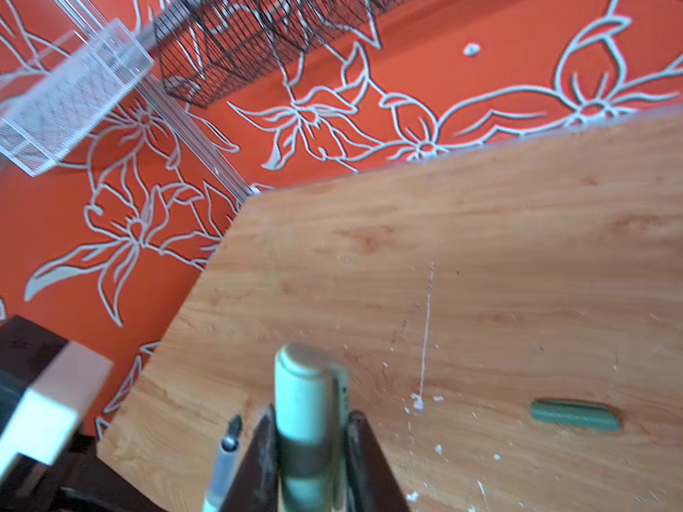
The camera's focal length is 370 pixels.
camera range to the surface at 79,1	628 mm
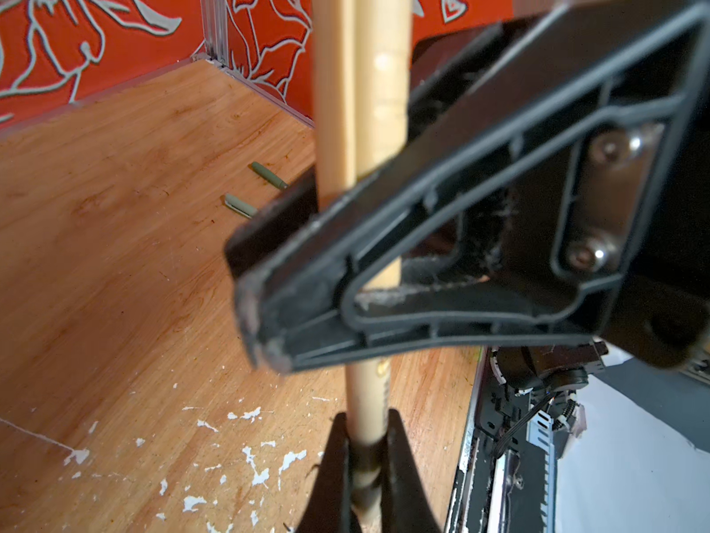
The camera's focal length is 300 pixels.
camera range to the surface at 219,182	469 mm
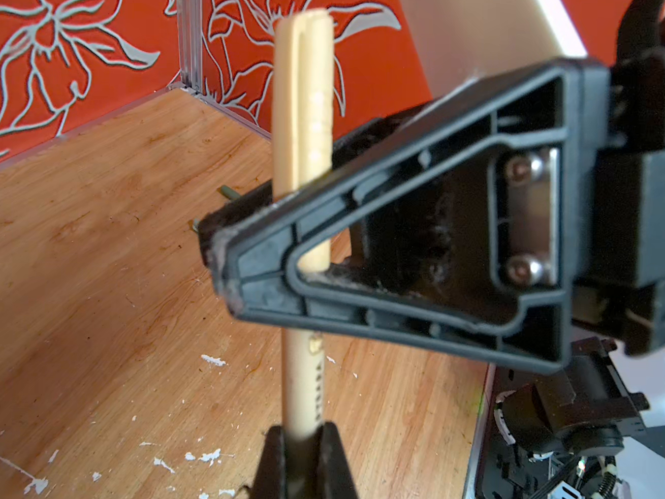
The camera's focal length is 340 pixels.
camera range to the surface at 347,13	550 mm
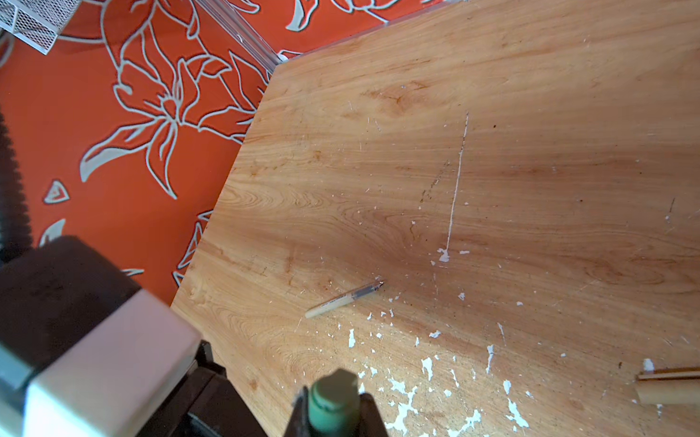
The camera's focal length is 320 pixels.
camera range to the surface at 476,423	271 mm
